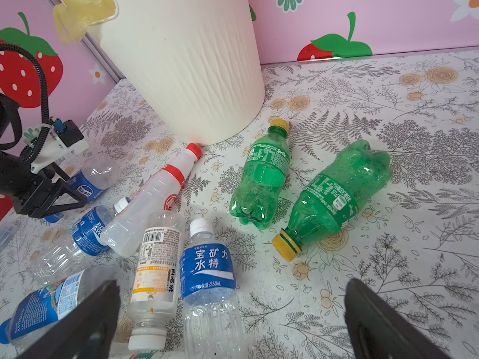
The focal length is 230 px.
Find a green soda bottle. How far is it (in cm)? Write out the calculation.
Location: (358, 173)
Opposite edges: (279, 252), (380, 151)
Apparent span = sqrt((380 - 279)^2 + (252 - 151)^2) = 143 px
Real span: about 15.8 cm
Distance from the camera = focal length * real span / apparent span = 230 * 15.8 / 143 = 25.4 cm
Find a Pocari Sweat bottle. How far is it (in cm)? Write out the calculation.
Location: (214, 329)
Opposite edges: (183, 302), (236, 293)
Apparent span = sqrt((236 - 183)^2 + (302 - 293)^2) = 54 px
Real span: about 5.7 cm
Distance from the camera = focal length * real span / apparent span = 230 * 5.7 / 54 = 24.3 cm
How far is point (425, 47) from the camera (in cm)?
42.2
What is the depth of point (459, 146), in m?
0.294
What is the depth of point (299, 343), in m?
0.240
